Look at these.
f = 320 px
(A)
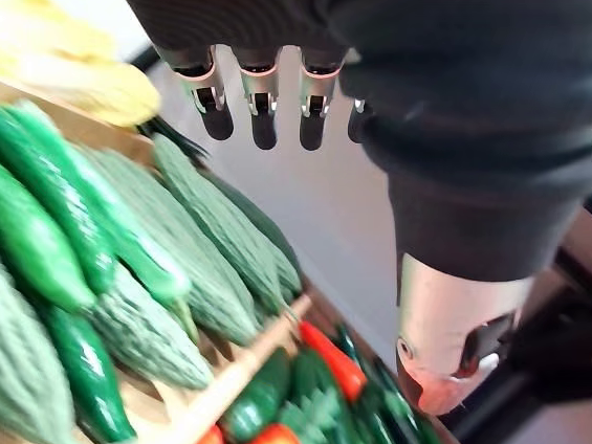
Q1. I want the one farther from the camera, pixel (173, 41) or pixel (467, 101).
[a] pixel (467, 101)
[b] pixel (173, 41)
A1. b

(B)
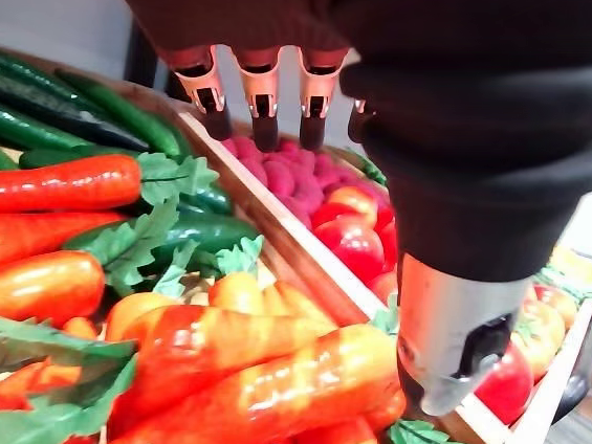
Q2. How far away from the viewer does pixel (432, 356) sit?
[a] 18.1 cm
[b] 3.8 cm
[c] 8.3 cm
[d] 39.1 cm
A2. c

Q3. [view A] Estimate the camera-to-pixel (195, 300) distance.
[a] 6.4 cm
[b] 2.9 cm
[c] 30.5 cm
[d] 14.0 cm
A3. c

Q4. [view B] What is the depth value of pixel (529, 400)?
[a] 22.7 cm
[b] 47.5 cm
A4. a

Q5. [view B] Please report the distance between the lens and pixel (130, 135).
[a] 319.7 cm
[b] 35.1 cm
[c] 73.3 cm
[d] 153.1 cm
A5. b

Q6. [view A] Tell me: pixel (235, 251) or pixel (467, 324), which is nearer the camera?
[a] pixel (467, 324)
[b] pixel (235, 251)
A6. a

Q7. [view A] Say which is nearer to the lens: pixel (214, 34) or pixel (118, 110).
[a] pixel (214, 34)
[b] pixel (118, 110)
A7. a

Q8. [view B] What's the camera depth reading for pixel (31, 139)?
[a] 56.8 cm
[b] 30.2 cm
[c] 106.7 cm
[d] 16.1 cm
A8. b

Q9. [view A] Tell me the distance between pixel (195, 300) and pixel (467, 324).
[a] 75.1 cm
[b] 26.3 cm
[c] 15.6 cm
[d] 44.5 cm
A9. b

